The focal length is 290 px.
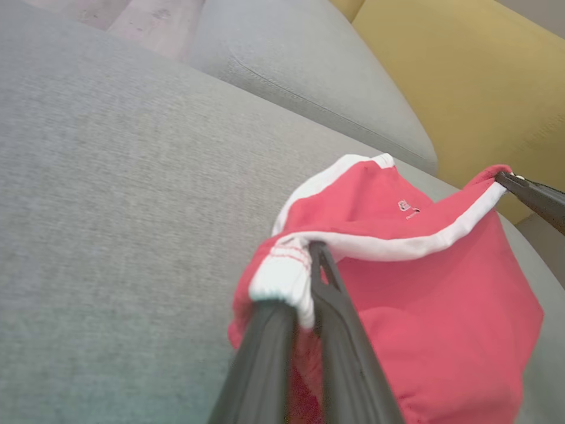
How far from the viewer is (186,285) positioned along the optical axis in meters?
0.135

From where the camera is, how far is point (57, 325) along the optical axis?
10.5cm

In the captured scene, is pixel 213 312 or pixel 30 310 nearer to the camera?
pixel 30 310

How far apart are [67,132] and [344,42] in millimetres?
784

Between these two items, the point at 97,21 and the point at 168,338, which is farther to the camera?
the point at 97,21

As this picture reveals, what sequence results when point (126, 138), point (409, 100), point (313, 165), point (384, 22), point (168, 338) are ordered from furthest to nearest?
point (384, 22) → point (409, 100) → point (313, 165) → point (126, 138) → point (168, 338)

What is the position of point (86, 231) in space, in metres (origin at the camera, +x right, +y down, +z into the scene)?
(-0.086, 0.009, 0.131)

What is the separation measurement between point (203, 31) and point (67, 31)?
0.402m

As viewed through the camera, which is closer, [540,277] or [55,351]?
[55,351]

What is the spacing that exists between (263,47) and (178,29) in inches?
36.03

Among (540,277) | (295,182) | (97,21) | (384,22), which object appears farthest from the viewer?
(384,22)

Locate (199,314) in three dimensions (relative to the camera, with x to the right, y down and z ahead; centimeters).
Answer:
(-3.7, 4.6, 12.9)

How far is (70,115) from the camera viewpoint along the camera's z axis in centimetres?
16.9

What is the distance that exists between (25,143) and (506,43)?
929mm

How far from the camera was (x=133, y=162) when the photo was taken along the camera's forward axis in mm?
167

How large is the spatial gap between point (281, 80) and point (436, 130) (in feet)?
1.667

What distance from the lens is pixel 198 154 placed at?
195mm

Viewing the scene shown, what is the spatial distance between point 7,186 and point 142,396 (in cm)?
10.6

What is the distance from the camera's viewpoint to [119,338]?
111mm

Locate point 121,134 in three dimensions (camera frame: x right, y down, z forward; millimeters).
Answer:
(-95, -46, 177)

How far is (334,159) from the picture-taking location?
0.940ft

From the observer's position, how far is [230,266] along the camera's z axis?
0.495 feet

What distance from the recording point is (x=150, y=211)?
15.1cm
